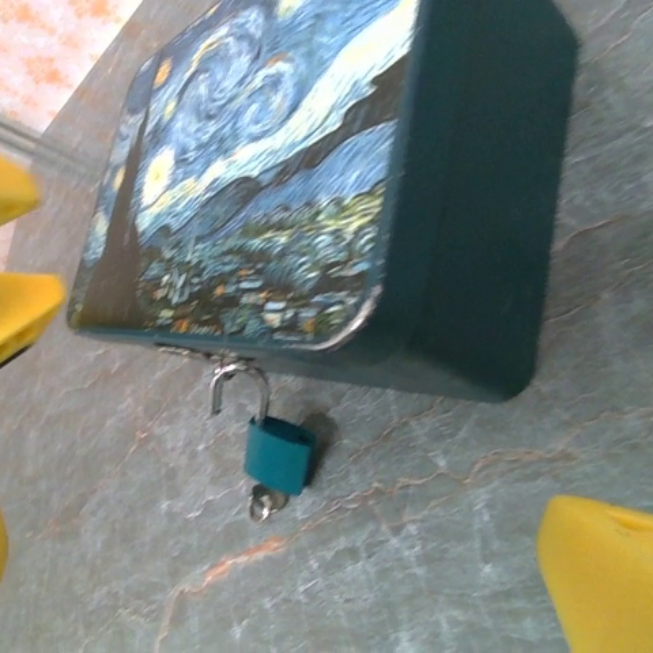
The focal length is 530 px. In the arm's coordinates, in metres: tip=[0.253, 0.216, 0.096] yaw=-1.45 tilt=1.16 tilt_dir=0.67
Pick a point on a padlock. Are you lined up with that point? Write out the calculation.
Padlock: pixel (280, 448)
Going straight down, the gripper lands at: (506, 538)
Gap right in the picture ≈ -0.067 m
Gap up in the picture ≈ 0.032 m
Picture right, in the arm's axes = (cos(yaw), sin(yaw)) = (cos(-1.45), sin(-1.45)) = (0.121, -0.993)
Picture up, in the arm's axes = (-sin(yaw), cos(yaw)) = (0.993, 0.121)
Move = gap right * picture right + gap up * picture up = -0.067 * (0.121, -0.993) + 0.032 * (0.993, 0.121) = (0.024, 0.070) m
Target = tip + move = (0.253, 0.216) + (0.024, 0.070) = (0.277, 0.286) m
Distance to move = sqrt(0.024^2 + 0.070^2) = 0.074 m
Lined up (within 0.02 m)? 0.074 >= 0.02, so no
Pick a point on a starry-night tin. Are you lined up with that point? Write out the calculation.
Starry-night tin: pixel (328, 196)
Going straight down, the gripper lands at: (506, 538)
Gap right in the picture ≈ 0.011 m, after correcting for the viewing angle (in raw pixels, the point is left of the landing spot)
Gap up in the picture ≈ 0.068 m
Picture right, in the arm's axes = (cos(yaw), sin(yaw)) = (cos(-1.45), sin(-1.45)) = (0.121, -0.993)
Picture up, in the arm's axes = (-sin(yaw), cos(yaw)) = (0.993, 0.121)
Move = gap right * picture right + gap up * picture up = 0.011 * (0.121, -0.993) + 0.068 * (0.993, 0.121) = (0.069, -0.003) m
Target = tip + move = (0.253, 0.216) + (0.069, -0.003) = (0.322, 0.213) m
Distance to move = sqrt(0.069^2 + (-0.003)^2) = 0.069 m
Lined up (within 0.02 m)? 0.069 >= 0.02, so no
